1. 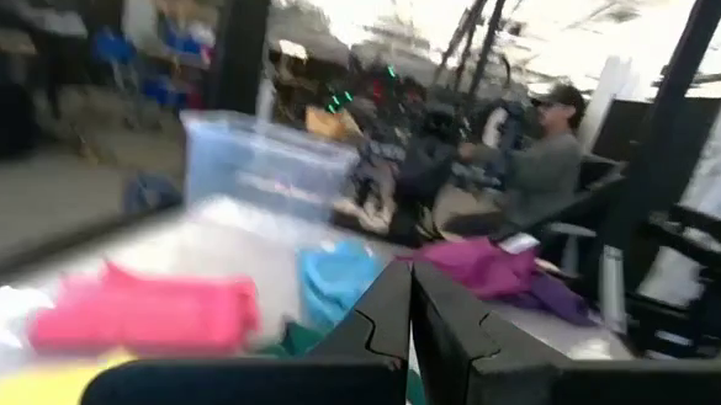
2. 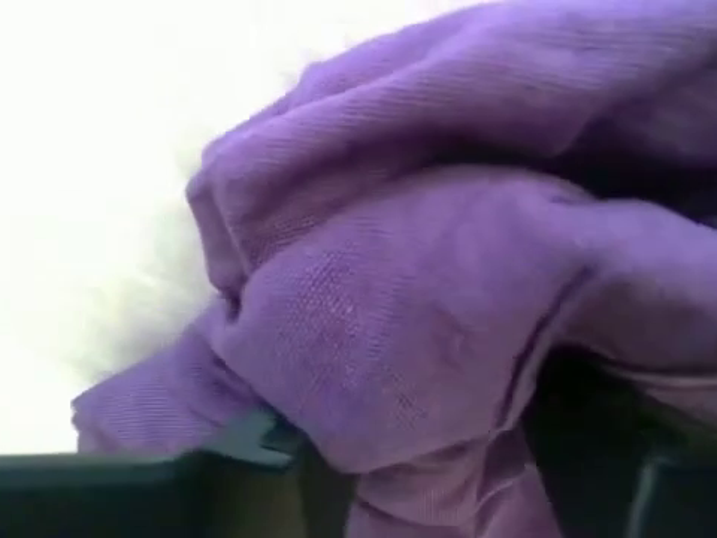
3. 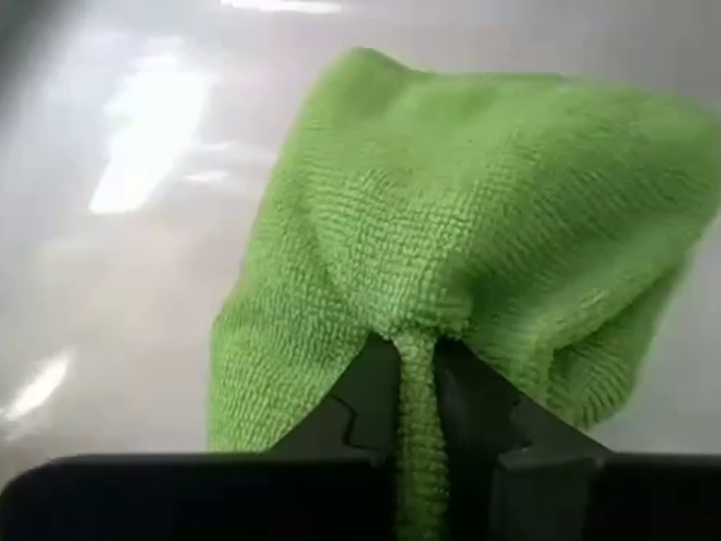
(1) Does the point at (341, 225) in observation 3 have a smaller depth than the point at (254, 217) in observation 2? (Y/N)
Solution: N.
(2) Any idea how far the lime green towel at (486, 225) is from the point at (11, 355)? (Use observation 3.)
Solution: 0.27 m.
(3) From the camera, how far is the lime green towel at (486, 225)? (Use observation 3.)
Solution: 0.10 m.
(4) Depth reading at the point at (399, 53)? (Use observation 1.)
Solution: 4.02 m.
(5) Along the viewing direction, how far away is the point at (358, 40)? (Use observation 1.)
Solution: 4.10 m.
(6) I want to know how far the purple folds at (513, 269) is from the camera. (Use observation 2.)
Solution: 0.08 m.
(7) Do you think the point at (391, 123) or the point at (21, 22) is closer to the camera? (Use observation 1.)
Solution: The point at (391, 123).
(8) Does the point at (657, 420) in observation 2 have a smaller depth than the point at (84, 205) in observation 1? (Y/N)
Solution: Y.
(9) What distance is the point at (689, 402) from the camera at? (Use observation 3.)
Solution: 0.16 m.
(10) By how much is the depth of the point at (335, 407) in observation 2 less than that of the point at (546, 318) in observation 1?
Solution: 0.53 m.
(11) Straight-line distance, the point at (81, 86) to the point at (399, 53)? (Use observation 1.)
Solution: 3.21 m.
